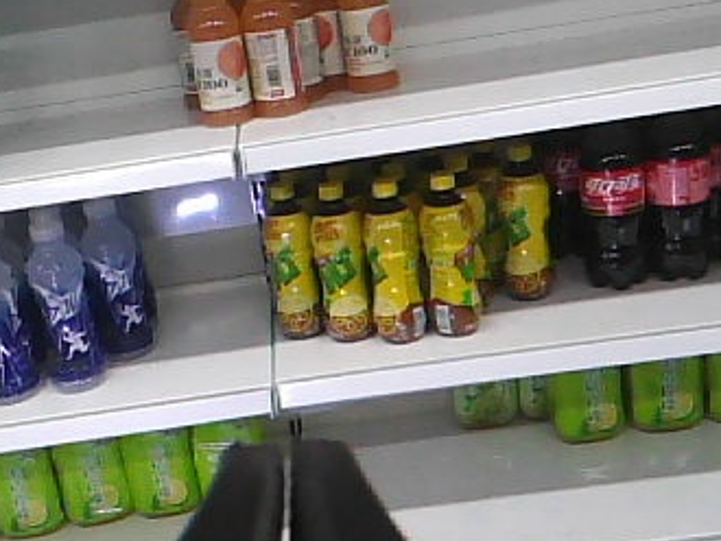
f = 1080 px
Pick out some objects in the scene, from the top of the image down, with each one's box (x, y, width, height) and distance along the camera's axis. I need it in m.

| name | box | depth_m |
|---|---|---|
| dark cola bottle | [579, 122, 68, 168] | 1.336 |
| blue bottle | [81, 199, 76, 163] | 1.400 |
| blue bottle | [26, 207, 79, 183] | 1.313 |

